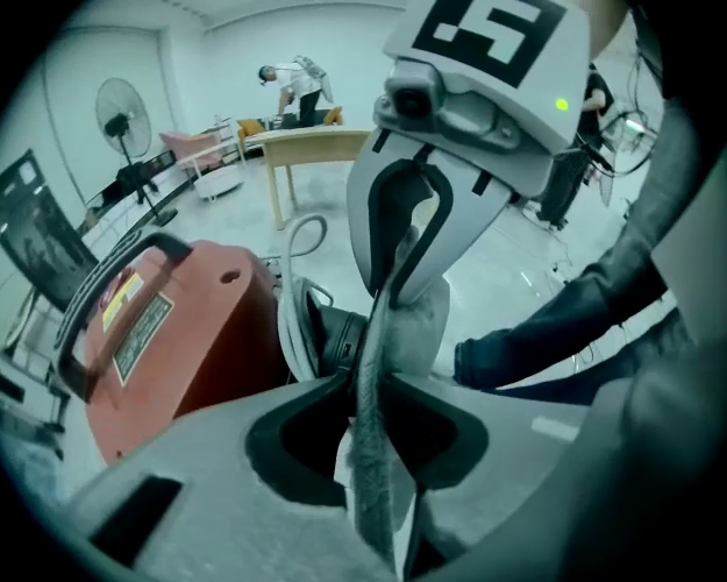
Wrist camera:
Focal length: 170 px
Work out how far the spot at pixel (512, 339) is from the camera's viewpoint. Report lengths in inches.
=> 13.0 inches
Distance, the spot at pixel (415, 149) to the spot at pixel (211, 234)? Report lengths in inches.
=> 51.1 inches
is the spot at pixel (211, 234) closer than 20 inches to the camera
Return a boolean.
=> False
Could you estimate how far the spot at pixel (415, 149) is from the camera? Report lengths in inches.
=> 3.4 inches
Tell me how far into the scene the spot at pixel (356, 154) sits, measured from the camera. Report lengths in inches.
=> 25.0 inches
Report the point-to-point distance between the spot at pixel (356, 154) and the spot at pixel (325, 175). Report lengths in inches.
=> 40.0 inches
Work out how far the spot at pixel (344, 326) is from the camera's viewpoint. Report lengths in inches.
=> 4.7 inches
